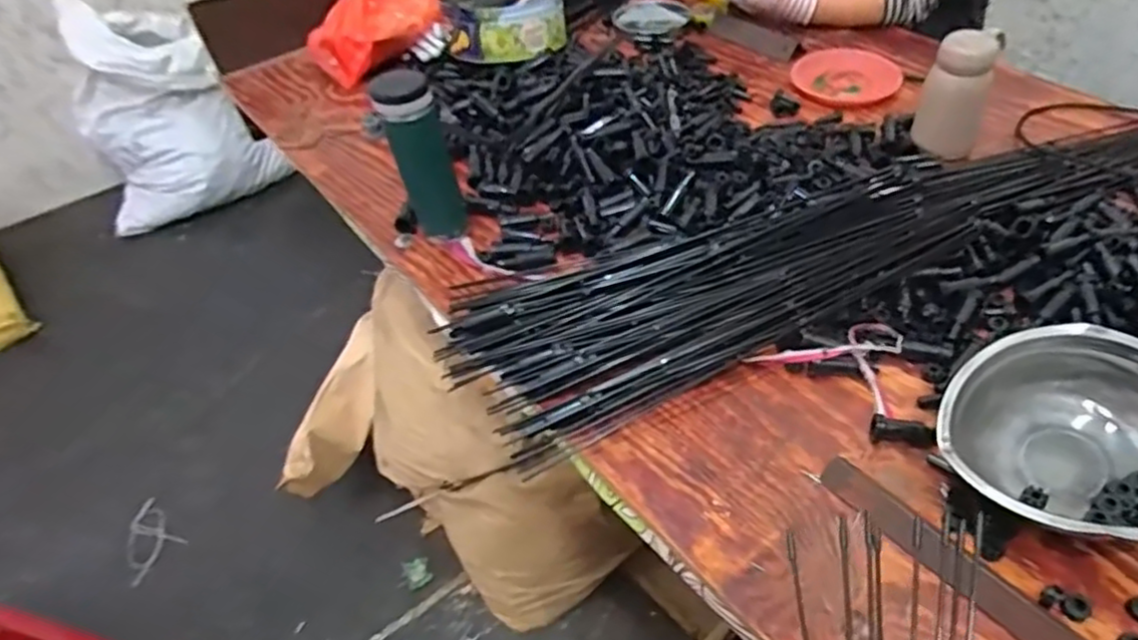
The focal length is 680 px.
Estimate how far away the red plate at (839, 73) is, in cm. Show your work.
Edges: (789, 77), (903, 77)
Actual span ≈ 17.1 cm
Apparent span = 903 − 789 = 114 px
Distance from the camera = focal length × actual span / apparent span = 680 × 17.1 / 114 = 102.0 cm
